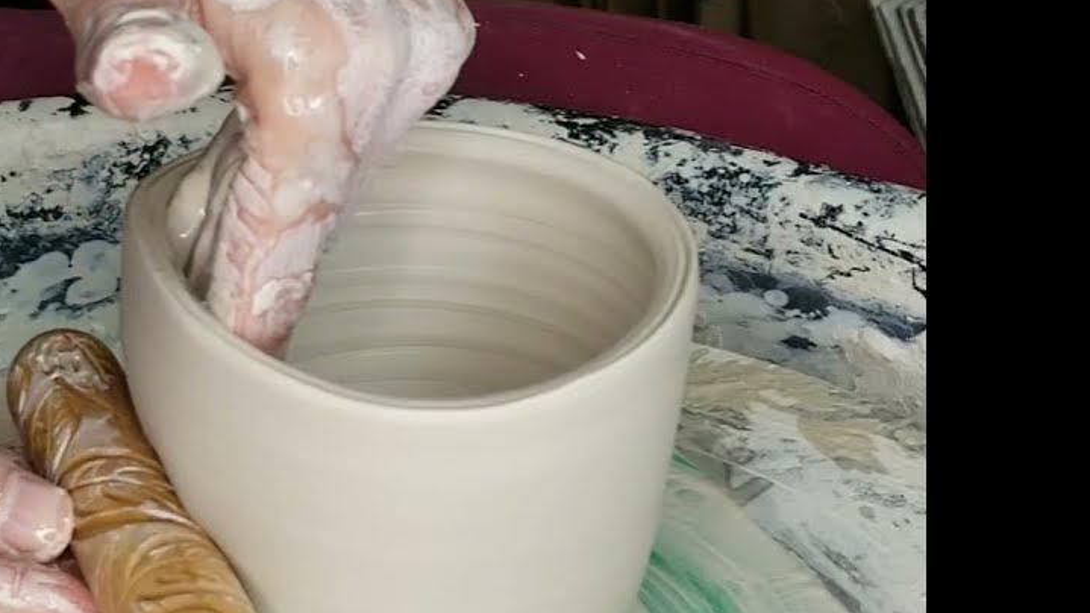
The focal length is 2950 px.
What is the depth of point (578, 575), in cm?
64.8
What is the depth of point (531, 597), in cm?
64.2
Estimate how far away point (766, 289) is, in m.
0.824
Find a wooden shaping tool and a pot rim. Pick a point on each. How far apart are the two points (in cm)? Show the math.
Wooden shaping tool: pixel (135, 537), depth ≈ 64.6 cm
Pot rim: pixel (432, 407), depth ≈ 61.4 cm
Difference in the image plane ≈ 7.0 cm
Depth difference = 64.6 − 61.4 = 3.2 cm
Distance = √(difference in the image plane² + depth difference²) = √(7.0² + 3.2²) = 7.7 cm
